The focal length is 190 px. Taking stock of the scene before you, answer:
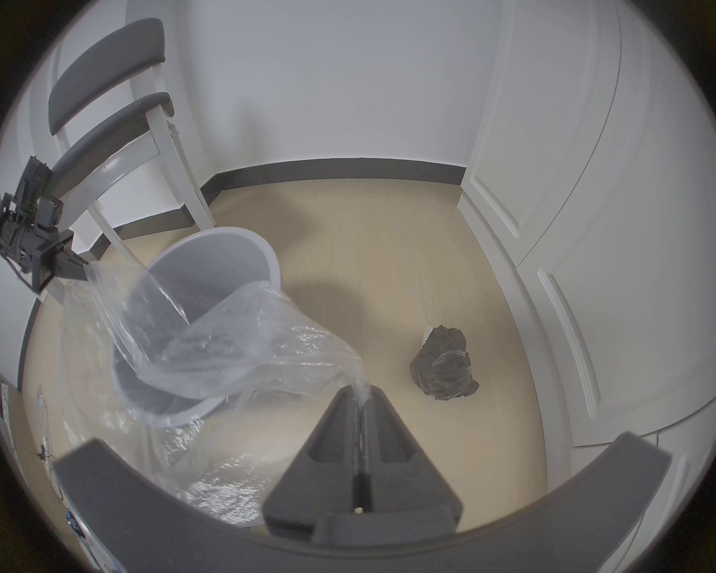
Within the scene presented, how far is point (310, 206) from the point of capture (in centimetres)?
65.6

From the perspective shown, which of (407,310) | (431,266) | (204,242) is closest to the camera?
(204,242)

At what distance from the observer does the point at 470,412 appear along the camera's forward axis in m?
0.288

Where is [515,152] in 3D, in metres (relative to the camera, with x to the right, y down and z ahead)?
(0.378, -0.323, 0.318)

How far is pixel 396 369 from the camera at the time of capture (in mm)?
342

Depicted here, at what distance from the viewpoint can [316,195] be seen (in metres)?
0.705

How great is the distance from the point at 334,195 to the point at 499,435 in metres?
0.855

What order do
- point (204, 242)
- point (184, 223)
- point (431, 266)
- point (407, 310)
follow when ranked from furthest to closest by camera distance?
point (184, 223) → point (431, 266) → point (407, 310) → point (204, 242)

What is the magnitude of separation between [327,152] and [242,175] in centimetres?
41.1

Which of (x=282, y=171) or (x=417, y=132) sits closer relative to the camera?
(x=417, y=132)

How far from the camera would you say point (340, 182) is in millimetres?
774

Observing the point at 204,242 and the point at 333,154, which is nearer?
the point at 204,242

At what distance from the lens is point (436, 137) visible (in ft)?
2.039

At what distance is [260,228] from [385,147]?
0.580m

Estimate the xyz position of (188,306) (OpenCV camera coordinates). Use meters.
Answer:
(-0.244, 0.028, 0.221)

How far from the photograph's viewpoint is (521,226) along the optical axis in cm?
34.6

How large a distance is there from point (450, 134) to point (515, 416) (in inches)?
36.82

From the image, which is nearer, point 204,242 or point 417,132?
point 204,242

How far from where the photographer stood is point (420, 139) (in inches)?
25.04

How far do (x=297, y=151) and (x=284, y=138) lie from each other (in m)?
0.076

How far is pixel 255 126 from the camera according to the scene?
1.856ft

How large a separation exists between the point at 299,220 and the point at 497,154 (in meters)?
0.631

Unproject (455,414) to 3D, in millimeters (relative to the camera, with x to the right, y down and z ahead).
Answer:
(179, 232, 288)
